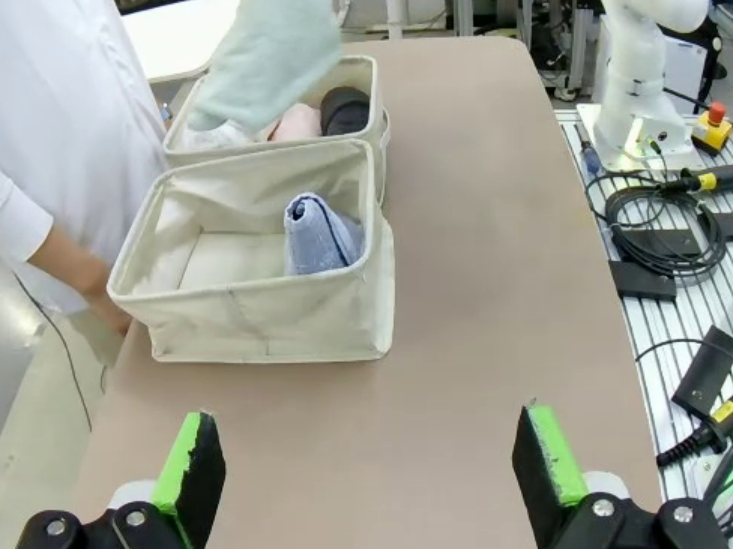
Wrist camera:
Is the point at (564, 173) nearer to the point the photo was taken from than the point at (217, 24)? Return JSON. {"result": true}
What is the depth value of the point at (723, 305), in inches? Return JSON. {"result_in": 28.9}
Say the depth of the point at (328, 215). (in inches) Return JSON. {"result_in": 19.1}
